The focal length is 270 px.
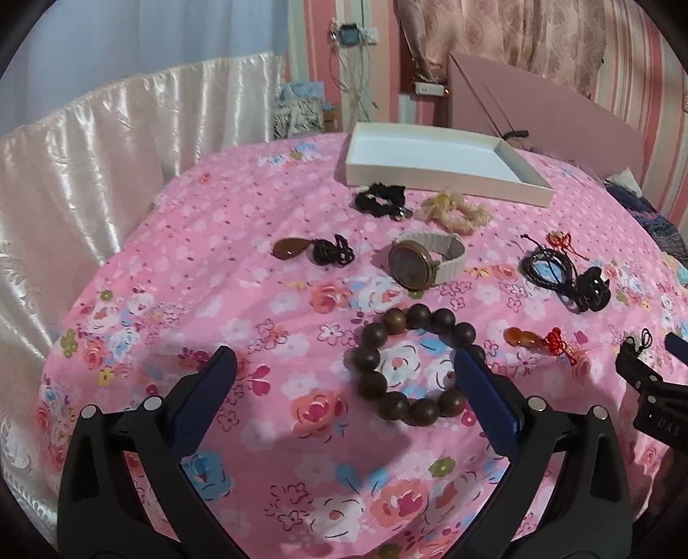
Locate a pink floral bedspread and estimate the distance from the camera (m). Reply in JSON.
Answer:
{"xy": [240, 241], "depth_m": 0.279}

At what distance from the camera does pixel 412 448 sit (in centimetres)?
13.4

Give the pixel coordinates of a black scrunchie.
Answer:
[380, 199]

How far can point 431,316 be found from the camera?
19.4 centimetres

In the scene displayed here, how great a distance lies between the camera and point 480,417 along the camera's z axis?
77 millimetres

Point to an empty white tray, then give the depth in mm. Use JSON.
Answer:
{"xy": [442, 161], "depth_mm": 419}

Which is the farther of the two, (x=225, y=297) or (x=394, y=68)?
(x=394, y=68)

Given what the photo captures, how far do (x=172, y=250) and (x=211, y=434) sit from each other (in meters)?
0.194

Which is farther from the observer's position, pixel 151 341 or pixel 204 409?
pixel 151 341

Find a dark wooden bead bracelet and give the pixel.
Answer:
(412, 370)

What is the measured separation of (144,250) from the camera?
258 mm

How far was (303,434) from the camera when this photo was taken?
0.477ft

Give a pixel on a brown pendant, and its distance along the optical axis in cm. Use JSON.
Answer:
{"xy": [290, 248], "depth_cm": 26.5}

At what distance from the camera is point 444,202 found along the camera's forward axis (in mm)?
284

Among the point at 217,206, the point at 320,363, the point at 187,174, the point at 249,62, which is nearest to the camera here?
the point at 320,363

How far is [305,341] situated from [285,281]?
6.7cm

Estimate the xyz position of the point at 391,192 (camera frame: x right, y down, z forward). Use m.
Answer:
(0.061, -0.103, 0.320)

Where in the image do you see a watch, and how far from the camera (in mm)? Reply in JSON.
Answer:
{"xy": [424, 262], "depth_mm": 205}

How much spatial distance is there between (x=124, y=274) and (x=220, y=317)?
13.2 centimetres

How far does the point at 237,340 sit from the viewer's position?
0.194 metres

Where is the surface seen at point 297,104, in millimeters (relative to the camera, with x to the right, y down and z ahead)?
(-162, -604, 796)

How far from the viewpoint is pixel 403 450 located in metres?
0.133

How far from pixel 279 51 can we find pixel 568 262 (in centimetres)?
136.8
